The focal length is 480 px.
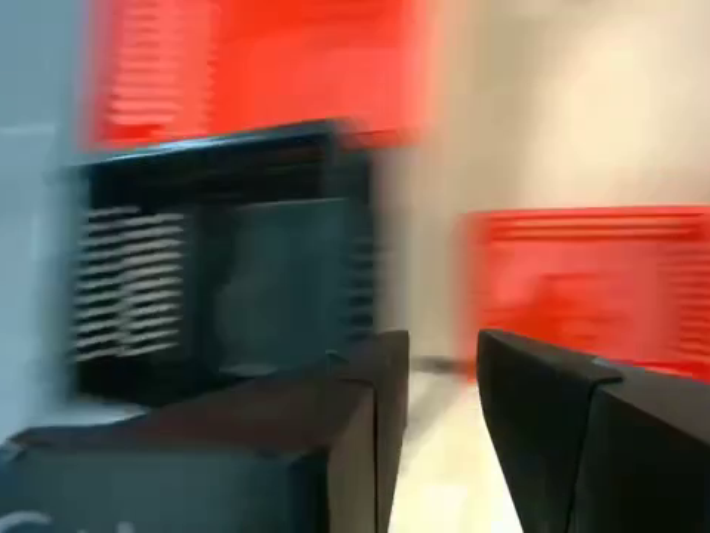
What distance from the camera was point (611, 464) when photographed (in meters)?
0.055

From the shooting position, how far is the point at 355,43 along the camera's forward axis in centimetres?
42.9

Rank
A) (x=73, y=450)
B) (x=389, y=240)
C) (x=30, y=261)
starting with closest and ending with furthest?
(x=73, y=450)
(x=389, y=240)
(x=30, y=261)

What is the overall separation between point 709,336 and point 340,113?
337mm

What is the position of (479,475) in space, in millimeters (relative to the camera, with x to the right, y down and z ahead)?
(95, 159, 354)

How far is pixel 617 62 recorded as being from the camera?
34.8 cm

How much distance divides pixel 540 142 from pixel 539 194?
0.042m

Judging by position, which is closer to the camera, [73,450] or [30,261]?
[73,450]

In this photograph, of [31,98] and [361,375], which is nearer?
[361,375]

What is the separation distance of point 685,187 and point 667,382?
0.335 meters

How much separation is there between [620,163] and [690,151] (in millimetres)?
47

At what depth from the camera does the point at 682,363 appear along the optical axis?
0.309 m

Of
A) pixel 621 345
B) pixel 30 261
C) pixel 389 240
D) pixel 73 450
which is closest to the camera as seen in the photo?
pixel 73 450

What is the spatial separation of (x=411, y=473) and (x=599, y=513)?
341 mm

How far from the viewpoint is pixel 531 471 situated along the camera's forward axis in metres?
0.077

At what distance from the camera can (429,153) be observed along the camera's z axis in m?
0.398

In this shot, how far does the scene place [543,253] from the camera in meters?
0.354

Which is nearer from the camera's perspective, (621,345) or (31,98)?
(621,345)

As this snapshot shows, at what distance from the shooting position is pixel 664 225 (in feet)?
1.062

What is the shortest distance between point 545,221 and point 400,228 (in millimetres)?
116

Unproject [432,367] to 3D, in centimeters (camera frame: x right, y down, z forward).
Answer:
(6.2, 8.1, 37.6)

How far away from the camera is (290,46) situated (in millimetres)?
450

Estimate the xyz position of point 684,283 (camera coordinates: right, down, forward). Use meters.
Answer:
(0.232, 0.012, 0.315)
